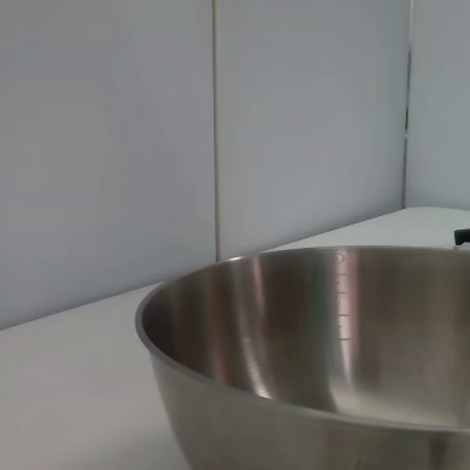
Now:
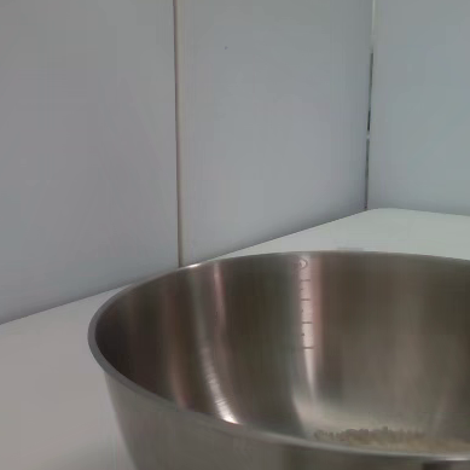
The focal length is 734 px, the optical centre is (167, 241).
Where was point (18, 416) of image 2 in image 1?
[66, 401]
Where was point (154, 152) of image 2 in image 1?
[193, 151]
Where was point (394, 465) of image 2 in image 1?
[424, 439]
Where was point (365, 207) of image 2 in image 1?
[402, 204]
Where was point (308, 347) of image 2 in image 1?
[345, 338]
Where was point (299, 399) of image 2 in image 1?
[335, 388]
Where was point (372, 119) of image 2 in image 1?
[410, 118]
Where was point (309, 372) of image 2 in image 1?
[346, 363]
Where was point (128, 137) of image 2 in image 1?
[169, 136]
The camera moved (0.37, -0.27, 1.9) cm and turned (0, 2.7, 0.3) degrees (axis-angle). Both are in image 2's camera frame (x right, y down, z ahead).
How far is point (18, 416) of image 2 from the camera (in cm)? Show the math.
Match in image 1: (66, 401)
Lens distortion: small
Corrected for the turn = (66, 401) rotated by (0, -2.7, -0.3) degrees = (31, 403)
Parallax in x = 31 - 18 = 13 px
Pixels from centre = 31 - 167 = -136 px
Depth = (focal length * move right - pixels from centre * move ahead) / parallax = (734 * 0.37 - (-136) * 1.9) / 13 = (271.58 - (-258.4)) / 13 = 529.98 / 13 = 40.8 cm
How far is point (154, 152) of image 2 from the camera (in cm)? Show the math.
Match in image 1: (193, 151)
Lens distortion: small
Corrected for the turn = (193, 151) rotated by (0, -2.7, -0.3) degrees = (158, 151)
Parallax in x = 158 - 154 = 4 px, too small to triangulate
Depth by eye ≈ 66.7 cm
